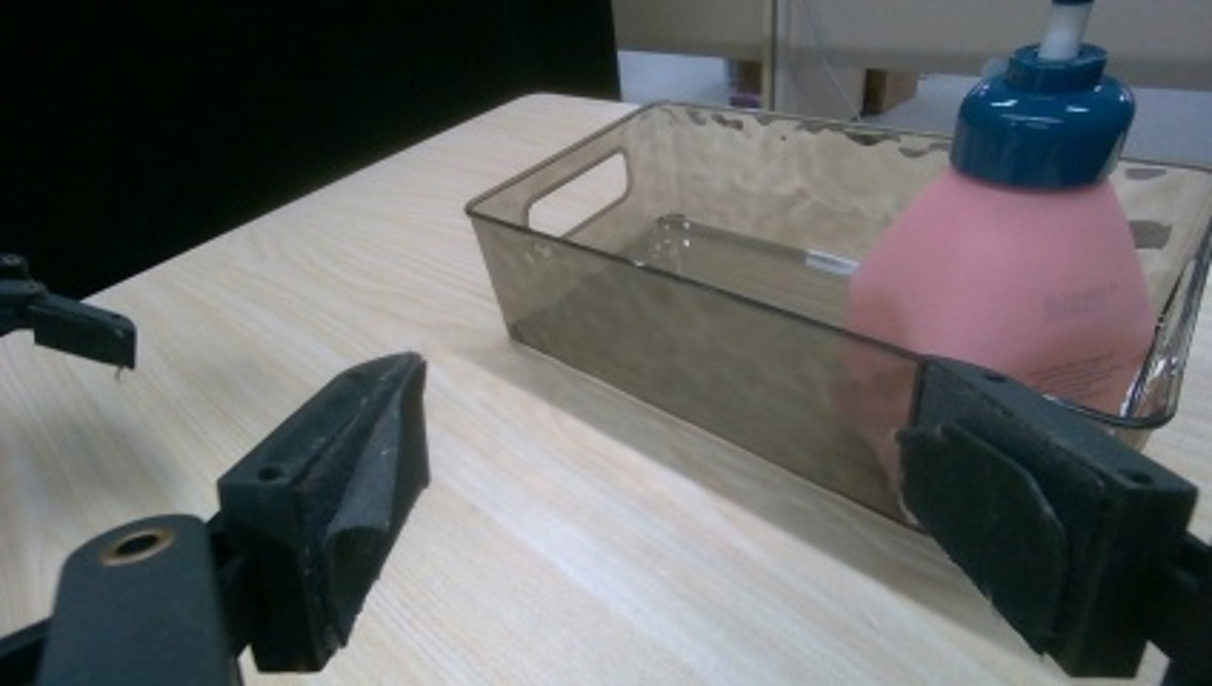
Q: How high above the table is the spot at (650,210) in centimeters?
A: 1.6 centimeters
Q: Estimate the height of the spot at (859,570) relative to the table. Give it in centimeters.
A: 0.0 centimeters
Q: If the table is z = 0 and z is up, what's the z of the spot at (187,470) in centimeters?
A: 0.0 centimeters
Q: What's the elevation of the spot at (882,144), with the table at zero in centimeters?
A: 6.6 centimeters
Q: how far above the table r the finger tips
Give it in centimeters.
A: 12.3 centimeters
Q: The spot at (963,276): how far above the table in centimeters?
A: 9.7 centimeters
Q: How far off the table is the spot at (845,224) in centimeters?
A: 2.1 centimeters
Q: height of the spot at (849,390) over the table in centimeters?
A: 5.7 centimeters
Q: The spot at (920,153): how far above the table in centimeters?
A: 6.5 centimeters
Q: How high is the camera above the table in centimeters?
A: 19.9 centimeters
